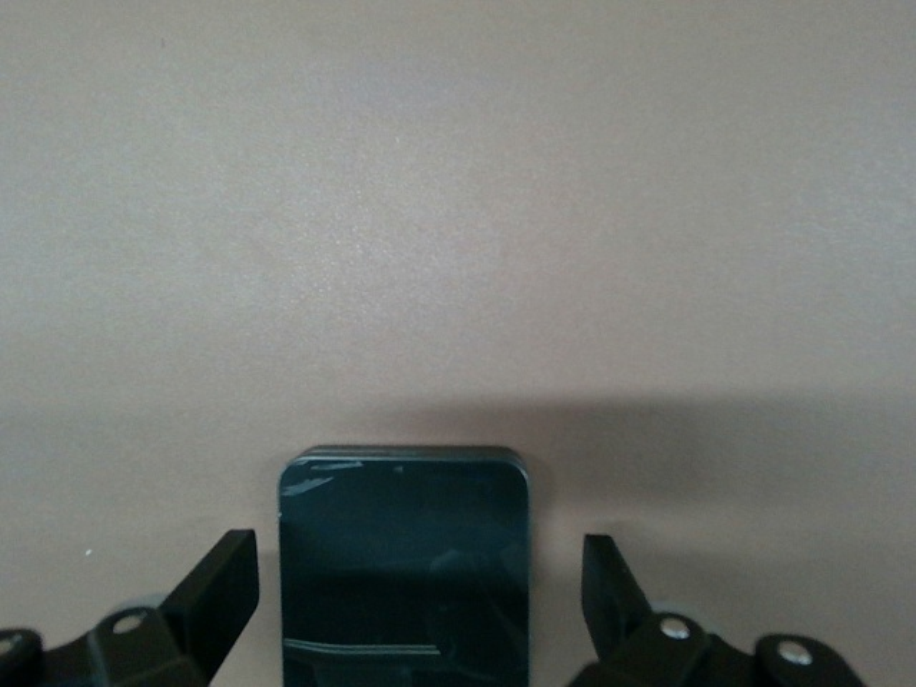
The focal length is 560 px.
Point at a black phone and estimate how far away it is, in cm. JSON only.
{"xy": [404, 574], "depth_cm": 15.7}
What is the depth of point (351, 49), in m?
0.169
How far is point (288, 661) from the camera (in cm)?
15.8
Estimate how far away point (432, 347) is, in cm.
16.9
